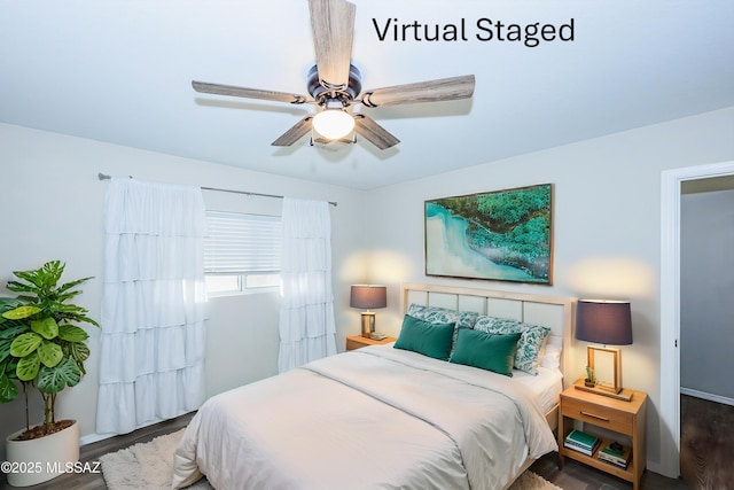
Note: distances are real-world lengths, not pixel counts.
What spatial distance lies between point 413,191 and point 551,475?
2.98 m

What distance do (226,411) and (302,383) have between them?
0.54 m

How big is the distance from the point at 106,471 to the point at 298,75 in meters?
2.97

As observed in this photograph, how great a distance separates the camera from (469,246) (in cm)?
346

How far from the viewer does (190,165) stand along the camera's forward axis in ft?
10.5

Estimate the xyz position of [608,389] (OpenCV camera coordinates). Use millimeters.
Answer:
(1789, 1071, 2424)

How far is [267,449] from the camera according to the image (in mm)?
1643

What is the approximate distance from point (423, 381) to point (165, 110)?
8.44 feet

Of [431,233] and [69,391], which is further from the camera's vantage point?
[431,233]

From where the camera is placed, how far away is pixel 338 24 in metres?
1.05

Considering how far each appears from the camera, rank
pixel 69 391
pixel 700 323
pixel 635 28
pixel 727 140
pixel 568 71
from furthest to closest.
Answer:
pixel 700 323, pixel 69 391, pixel 727 140, pixel 568 71, pixel 635 28

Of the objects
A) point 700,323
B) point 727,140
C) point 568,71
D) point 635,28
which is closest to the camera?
point 635,28

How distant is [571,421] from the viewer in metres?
2.66

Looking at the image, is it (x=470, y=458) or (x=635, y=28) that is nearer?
(x=635, y=28)

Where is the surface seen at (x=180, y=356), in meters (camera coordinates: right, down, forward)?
(-1.74, 1.04, 3.05)

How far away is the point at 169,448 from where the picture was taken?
2.61m

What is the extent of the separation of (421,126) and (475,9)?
1148 millimetres

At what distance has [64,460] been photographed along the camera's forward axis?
2293mm

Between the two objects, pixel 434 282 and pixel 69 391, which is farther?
pixel 434 282

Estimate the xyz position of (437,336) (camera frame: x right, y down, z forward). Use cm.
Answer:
(65, 84, 300)

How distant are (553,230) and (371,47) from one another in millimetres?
2288

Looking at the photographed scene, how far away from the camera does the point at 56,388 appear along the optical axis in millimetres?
2135

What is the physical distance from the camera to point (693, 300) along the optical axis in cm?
360
